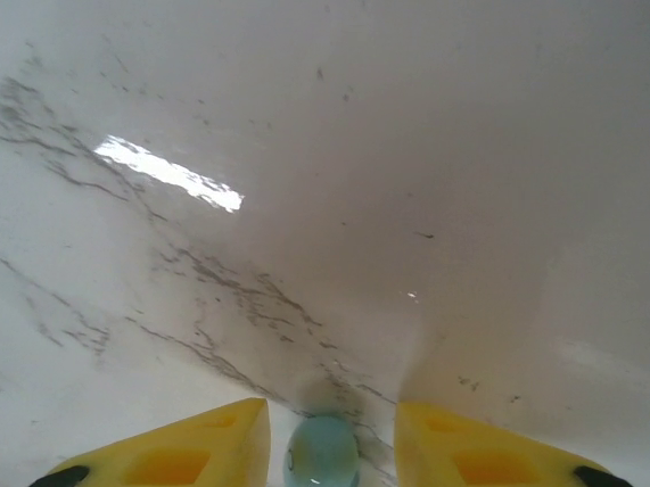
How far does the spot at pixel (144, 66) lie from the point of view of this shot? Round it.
0.07 m
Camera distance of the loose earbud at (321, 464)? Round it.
0.09 m
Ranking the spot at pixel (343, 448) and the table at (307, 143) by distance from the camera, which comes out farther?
the spot at pixel (343, 448)
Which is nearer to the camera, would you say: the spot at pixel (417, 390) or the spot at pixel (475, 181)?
the spot at pixel (475, 181)
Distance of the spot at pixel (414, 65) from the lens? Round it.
0.06 m
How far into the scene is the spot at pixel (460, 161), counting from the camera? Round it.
0.06 m
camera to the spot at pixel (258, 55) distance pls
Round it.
0.06 m
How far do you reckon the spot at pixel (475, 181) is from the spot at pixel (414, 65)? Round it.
0.02 m
